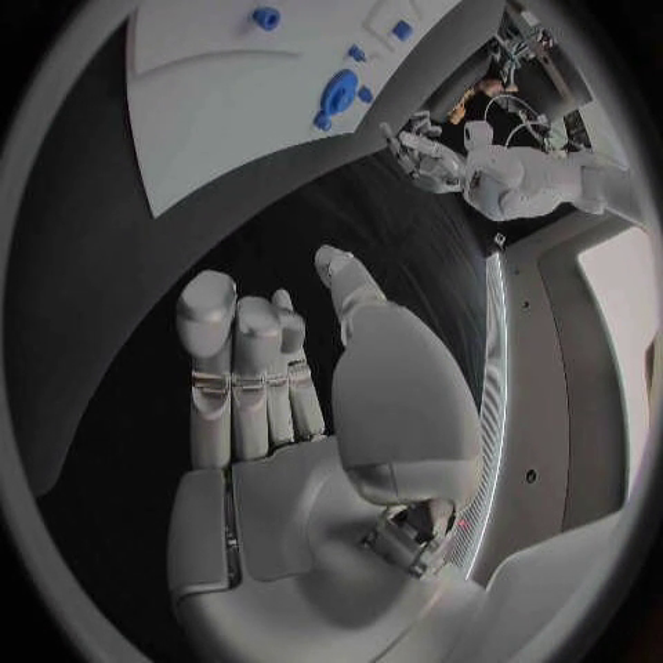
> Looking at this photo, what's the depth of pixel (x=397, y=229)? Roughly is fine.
114 cm.
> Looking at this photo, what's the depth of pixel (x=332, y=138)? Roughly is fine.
29 cm.
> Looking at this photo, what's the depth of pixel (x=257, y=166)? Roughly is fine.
21 cm.
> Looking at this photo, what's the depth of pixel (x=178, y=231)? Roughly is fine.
17 cm.
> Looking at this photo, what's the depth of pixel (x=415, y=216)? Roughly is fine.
130 cm.
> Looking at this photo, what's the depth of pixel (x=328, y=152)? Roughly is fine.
34 cm.
